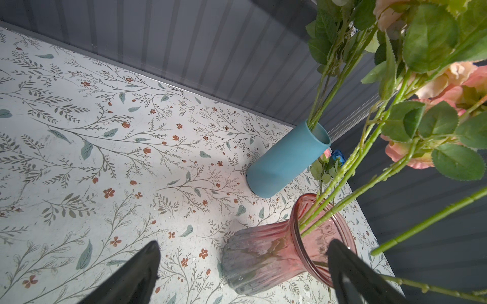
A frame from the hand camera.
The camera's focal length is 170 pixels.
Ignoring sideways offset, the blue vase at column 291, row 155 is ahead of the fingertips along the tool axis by 0.25 m.
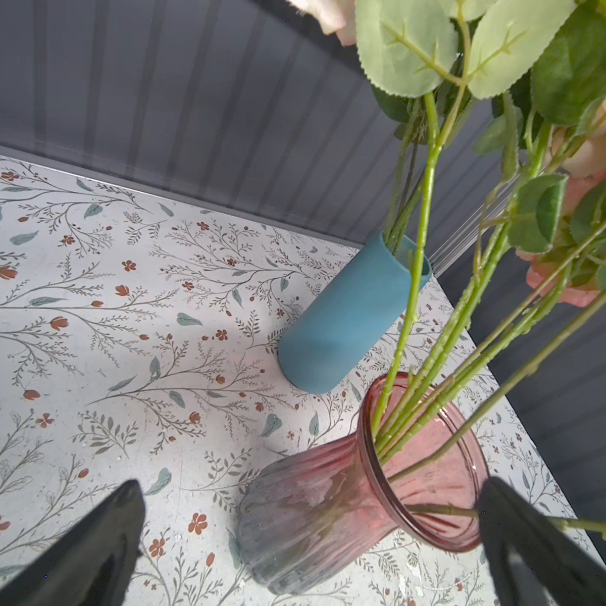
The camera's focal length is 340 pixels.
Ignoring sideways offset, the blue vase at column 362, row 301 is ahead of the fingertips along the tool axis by 0.26 m.
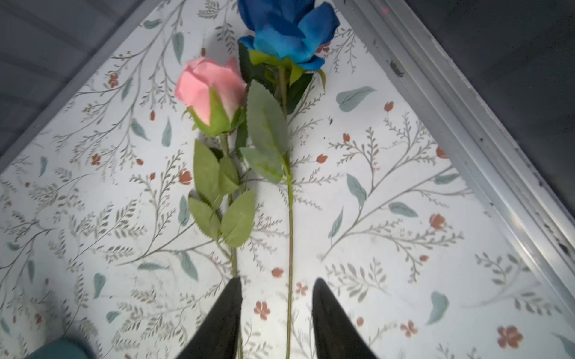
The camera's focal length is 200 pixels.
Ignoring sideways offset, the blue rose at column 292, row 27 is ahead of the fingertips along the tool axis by 0.10 m.
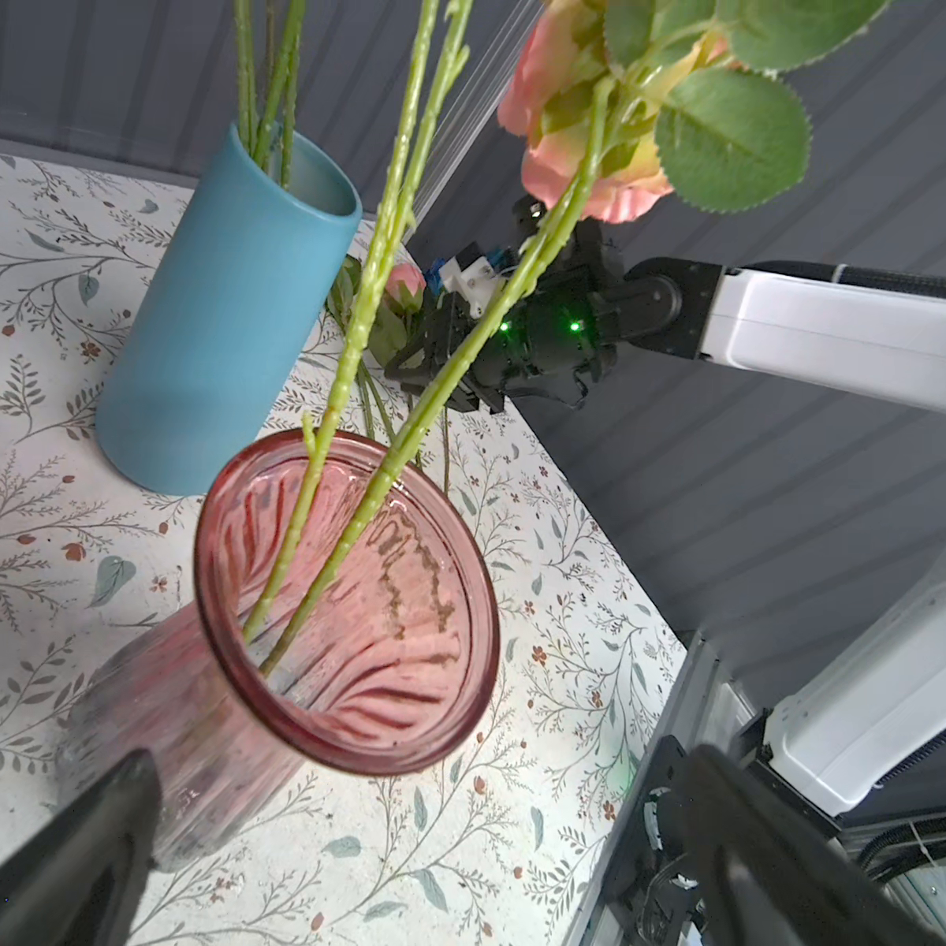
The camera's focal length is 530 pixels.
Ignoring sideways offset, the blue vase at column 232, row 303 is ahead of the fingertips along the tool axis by 0.21 m.
